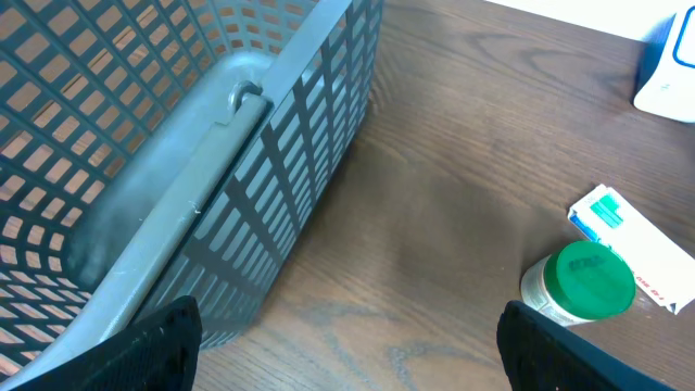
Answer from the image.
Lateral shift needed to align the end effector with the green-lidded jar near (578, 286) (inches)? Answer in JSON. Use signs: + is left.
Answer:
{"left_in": -7.7}
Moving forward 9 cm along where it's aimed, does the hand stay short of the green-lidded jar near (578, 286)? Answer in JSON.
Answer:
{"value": true}
